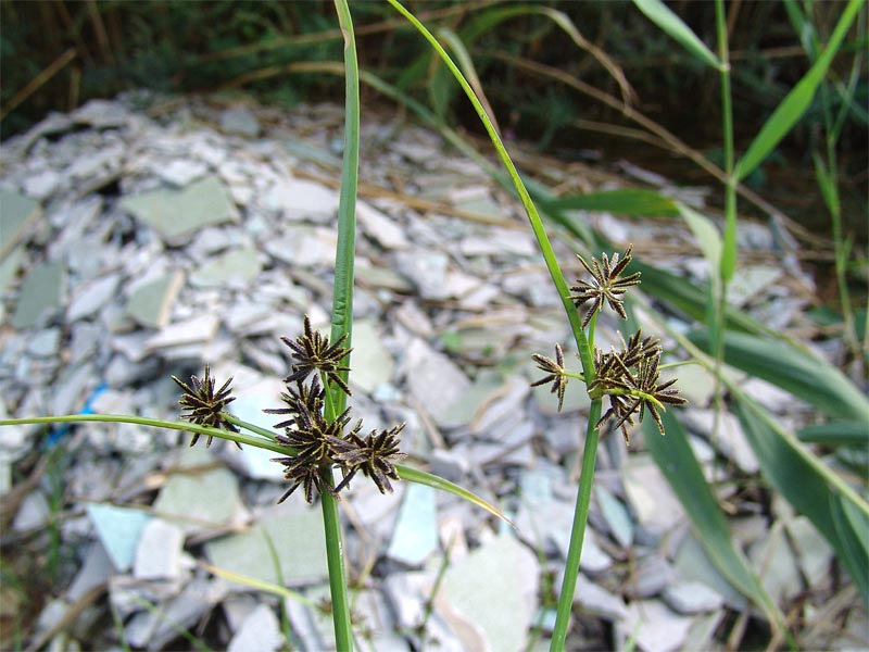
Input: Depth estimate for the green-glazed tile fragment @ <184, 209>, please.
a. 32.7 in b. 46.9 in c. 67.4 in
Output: b
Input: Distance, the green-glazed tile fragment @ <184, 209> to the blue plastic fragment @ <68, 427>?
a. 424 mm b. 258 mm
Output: b
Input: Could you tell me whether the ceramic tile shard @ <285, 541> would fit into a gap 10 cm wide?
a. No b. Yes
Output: b
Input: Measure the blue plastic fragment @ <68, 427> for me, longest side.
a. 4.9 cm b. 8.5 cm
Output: b
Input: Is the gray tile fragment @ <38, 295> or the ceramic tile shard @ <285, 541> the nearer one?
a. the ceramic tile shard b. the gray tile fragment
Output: a
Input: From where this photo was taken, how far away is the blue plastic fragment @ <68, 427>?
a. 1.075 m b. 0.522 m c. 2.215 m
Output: a
